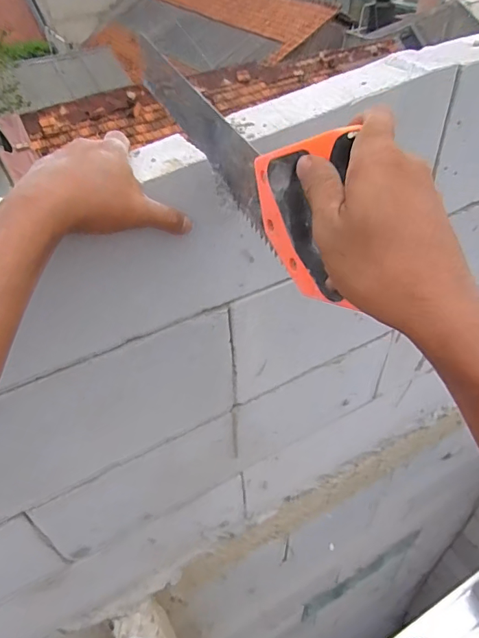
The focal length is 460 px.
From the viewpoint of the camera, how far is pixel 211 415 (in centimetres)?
63.7

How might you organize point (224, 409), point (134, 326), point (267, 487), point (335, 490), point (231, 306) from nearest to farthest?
point (134, 326), point (231, 306), point (224, 409), point (267, 487), point (335, 490)

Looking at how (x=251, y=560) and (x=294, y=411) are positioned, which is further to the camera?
(x=251, y=560)

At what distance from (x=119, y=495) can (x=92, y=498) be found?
39mm

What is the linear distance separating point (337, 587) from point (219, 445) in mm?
1476

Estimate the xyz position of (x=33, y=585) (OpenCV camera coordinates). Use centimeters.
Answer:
(-31.2, 40.5, 69.8)

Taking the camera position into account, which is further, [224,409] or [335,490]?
[335,490]

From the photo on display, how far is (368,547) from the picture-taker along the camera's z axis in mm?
1759

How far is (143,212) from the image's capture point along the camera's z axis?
370 mm

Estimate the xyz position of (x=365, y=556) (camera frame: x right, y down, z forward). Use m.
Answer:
(0.488, 0.919, 1.781)

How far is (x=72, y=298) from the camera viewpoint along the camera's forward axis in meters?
0.42

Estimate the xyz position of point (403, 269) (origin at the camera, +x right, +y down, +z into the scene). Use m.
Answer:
(0.081, -0.024, 0.228)

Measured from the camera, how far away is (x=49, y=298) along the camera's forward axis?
40.6 centimetres

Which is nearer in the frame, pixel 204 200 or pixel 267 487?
pixel 204 200

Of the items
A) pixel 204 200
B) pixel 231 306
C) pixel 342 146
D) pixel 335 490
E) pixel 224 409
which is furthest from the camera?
pixel 335 490

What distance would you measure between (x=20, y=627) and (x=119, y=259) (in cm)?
68.9

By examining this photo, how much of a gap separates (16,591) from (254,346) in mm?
519

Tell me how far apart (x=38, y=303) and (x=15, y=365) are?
0.07 metres

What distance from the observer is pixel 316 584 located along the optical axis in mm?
1687

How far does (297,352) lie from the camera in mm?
658

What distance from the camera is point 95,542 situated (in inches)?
27.51

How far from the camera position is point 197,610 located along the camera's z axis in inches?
44.07

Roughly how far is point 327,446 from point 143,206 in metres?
0.72
